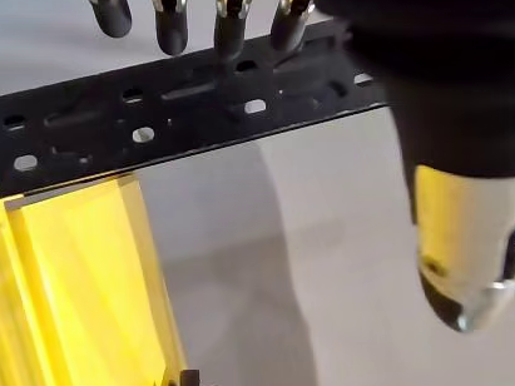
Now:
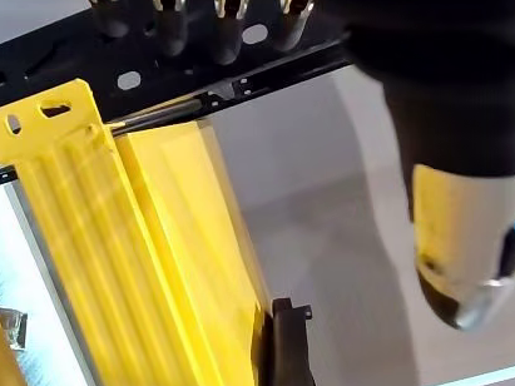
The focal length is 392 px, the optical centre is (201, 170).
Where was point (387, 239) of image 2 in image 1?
[300, 299]
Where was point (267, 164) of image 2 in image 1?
[192, 220]
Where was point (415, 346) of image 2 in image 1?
out of view
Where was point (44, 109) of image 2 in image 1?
out of view
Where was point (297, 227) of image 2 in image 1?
[218, 283]
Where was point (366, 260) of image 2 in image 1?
[281, 318]
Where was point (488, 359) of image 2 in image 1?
out of view
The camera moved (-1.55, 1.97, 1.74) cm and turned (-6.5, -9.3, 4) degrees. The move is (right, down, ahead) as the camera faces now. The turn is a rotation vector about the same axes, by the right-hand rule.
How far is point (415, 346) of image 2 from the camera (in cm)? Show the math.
Same point in image 1: out of view, so can't triangulate
Depth by eye ≈ 84.9 cm
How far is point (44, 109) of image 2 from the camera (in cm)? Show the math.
Same point in image 1: out of view, so can't triangulate
Depth by eye ≈ 16.2 cm
